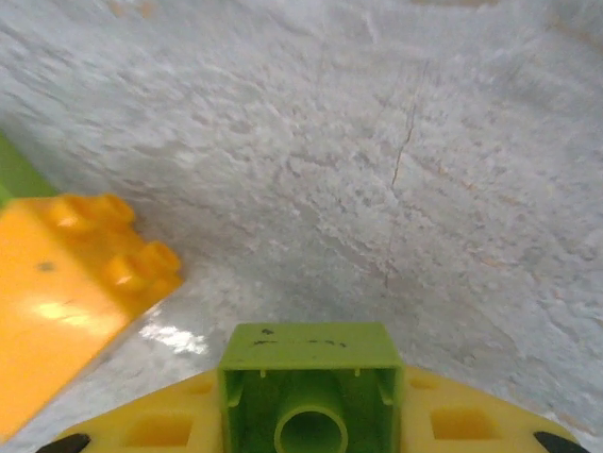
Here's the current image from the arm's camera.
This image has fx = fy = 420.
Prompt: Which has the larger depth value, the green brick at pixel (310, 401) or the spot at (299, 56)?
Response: spot at (299, 56)

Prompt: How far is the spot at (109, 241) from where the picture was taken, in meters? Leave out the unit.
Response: 0.088

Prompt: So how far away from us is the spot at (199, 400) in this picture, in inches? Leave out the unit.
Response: 2.9

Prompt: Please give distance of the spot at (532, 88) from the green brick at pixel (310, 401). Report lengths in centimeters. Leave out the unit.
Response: 9.1

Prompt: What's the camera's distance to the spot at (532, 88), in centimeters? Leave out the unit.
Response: 10.2

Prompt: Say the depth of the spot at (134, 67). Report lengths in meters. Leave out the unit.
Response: 0.105

